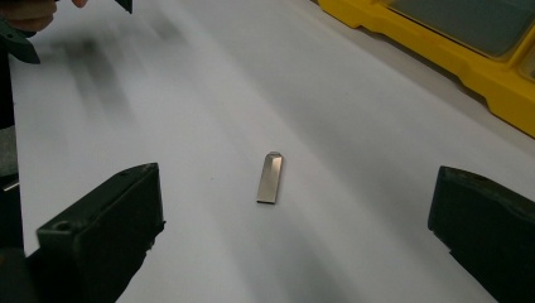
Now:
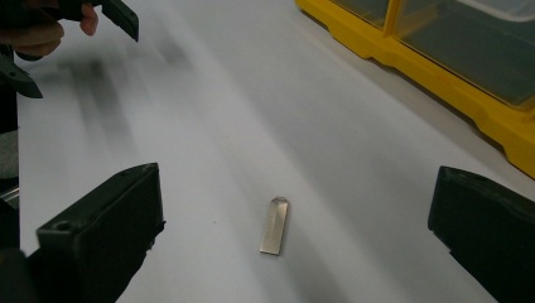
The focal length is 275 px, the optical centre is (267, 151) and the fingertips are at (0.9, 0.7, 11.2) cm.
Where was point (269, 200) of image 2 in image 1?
[264, 156]
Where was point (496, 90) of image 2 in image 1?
[477, 44]
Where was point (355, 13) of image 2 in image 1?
out of view
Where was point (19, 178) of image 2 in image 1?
[18, 162]
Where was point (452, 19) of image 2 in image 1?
out of view
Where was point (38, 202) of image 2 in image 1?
[39, 188]
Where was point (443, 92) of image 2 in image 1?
[428, 52]
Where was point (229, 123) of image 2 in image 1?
[223, 90]
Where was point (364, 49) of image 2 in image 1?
[353, 19]
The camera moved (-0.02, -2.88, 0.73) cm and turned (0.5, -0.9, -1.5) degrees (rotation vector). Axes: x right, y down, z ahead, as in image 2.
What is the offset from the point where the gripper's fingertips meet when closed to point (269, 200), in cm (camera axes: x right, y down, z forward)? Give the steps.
Match in image 1: (264, 156)
Lens distortion: small
With the camera's turn undone = (264, 156) rotated by (-0.5, 0.9, 1.5) degrees = (268, 158)
Parallax in y = 158 - 200 = -42 px
Pixels from centre = 158 - 151 = 7 px
Depth = (focal length * move down - pixels from centre * move ahead) / parallax = (275 * (-2.88) - 7 * 0.73) / (-42) = (-792 - 5.11) / (-42) = -797.11 / (-42) = 19.0 cm
Right of the camera = (x - centre x) * depth / focal length = (269 - 267) * 19.0 / 275 = 0.1 cm
Down from the camera = (y - centre y) * depth / focal length = (200 - 151) * 19.0 / 275 = 3.4 cm
From the fingertips = (right, down, depth) - fingertips = (0.1, 3.4, 19.0) - (0.9, 0.7, 11.2) = (-0.8, 2.7, 7.8) cm
Would closing now pinch that exact spot? no
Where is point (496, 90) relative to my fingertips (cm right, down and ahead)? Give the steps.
Match in image 1: (477, 44)
Lens distortion: small
With the camera's turn undone = (477, 44) rotated by (-0.5, 0.9, 1.5) degrees = (486, 51)
Parallax in y = 51 - 90 = -39 px
Pixels from centre = 51 - 151 = -100 px
Depth = (focal length * move down - pixels from centre * move ahead) / parallax = (275 * (-2.88) - (-100) * 0.73) / (-39) = (-792 - (-73)) / (-39) = -719 / (-39) = 18.4 cm
Right of the camera ≈ 15.5 cm
Down from the camera ≈ -4.1 cm
From the fingertips = (right, down, depth) - fingertips = (15.5, -4.1, 18.4) - (0.9, 0.7, 11.2) = (14.6, -4.8, 7.2) cm
Would closing now pinch that exact spot? no
